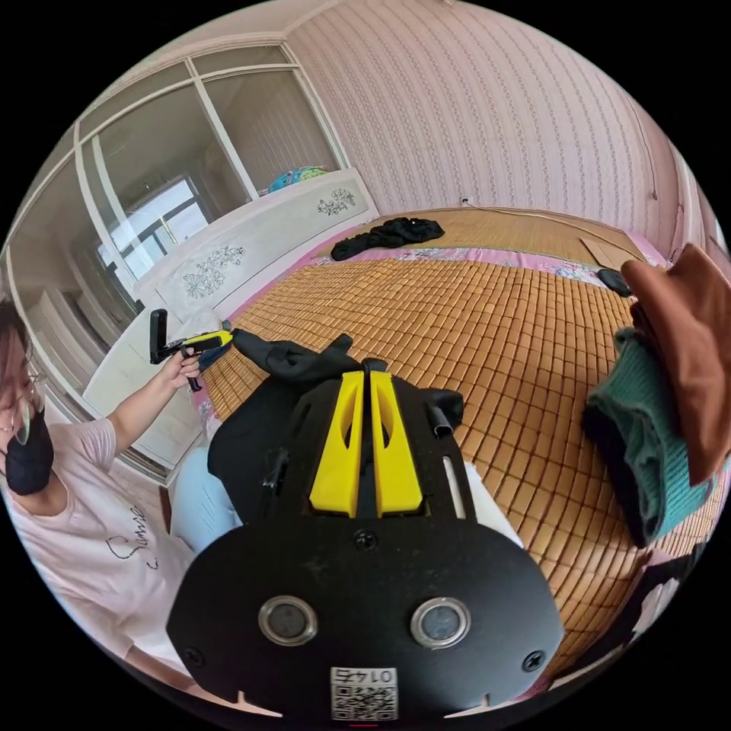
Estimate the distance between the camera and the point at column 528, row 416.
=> 30.3 centimeters
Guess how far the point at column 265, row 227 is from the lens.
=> 123.4 centimeters
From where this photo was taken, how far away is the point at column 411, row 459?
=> 7.0 centimeters
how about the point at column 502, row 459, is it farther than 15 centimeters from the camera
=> Yep
